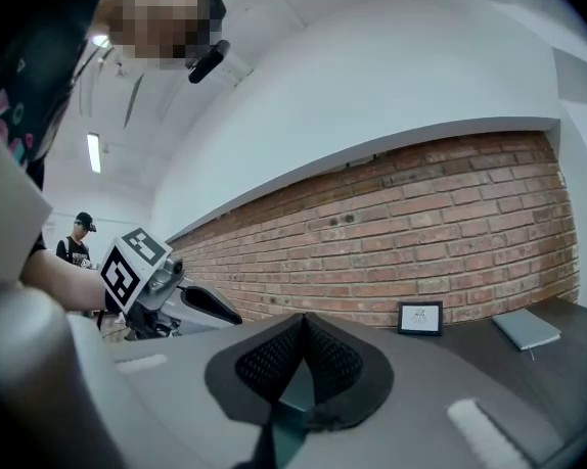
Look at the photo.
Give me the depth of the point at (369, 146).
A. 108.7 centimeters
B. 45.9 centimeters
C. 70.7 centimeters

B

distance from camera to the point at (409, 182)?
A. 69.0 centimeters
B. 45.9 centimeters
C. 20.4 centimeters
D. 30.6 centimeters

B

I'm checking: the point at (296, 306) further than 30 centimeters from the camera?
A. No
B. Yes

B

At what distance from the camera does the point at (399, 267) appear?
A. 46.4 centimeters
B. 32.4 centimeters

A

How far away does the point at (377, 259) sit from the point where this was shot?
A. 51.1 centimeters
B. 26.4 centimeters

A

